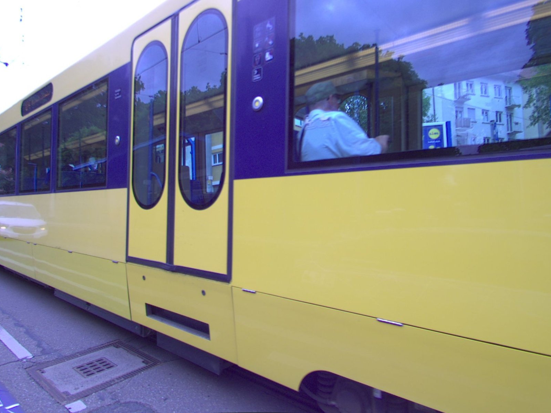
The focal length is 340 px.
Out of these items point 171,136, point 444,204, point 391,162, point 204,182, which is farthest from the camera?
point 171,136

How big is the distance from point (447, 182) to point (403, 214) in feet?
0.77

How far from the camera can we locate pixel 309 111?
2.04 metres

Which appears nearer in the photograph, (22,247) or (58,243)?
(58,243)

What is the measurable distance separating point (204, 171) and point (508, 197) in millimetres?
1718

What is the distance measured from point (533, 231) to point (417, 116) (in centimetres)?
64

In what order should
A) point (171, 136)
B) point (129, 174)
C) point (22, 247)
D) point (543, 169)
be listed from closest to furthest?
point (543, 169), point (171, 136), point (129, 174), point (22, 247)

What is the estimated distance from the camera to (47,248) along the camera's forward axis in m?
4.48

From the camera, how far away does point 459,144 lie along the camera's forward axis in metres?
1.48

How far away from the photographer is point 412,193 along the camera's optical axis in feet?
5.36

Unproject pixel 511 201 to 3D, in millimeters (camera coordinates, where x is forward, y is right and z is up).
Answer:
(1399, 922, 19)

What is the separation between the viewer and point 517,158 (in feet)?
4.54

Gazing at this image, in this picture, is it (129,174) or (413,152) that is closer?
(413,152)

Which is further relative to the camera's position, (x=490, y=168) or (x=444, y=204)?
(x=444, y=204)

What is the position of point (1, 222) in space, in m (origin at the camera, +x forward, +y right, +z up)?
(6.01, -5.01, -0.28)

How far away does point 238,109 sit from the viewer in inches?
82.7

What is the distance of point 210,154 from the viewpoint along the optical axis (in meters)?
2.18

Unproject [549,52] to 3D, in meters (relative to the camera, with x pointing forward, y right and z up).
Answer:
(1.39, 1.06, 0.58)

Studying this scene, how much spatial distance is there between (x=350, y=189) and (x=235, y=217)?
2.44 feet

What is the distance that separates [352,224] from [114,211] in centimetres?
259

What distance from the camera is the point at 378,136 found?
172cm

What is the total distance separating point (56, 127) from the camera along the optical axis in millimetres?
4492

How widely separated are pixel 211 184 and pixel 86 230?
231 cm
